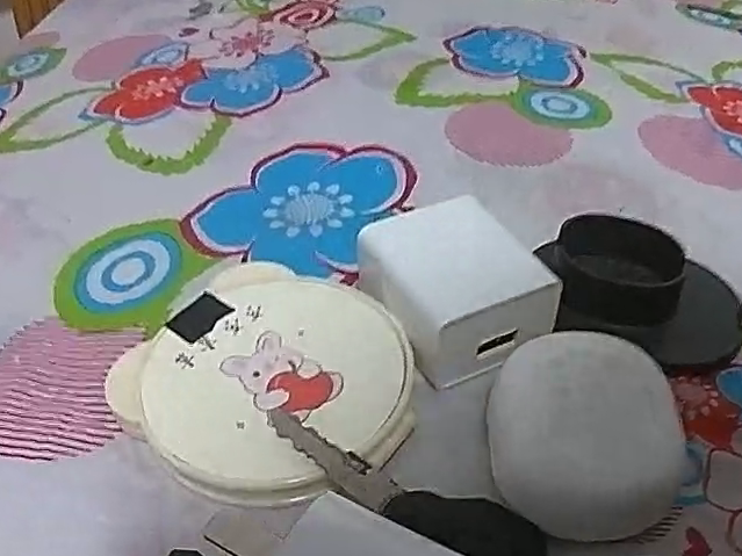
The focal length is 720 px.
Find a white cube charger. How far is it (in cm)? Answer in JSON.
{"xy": [462, 286], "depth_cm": 18.3}
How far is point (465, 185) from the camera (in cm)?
25.5
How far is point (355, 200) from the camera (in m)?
0.249
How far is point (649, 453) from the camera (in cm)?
15.1
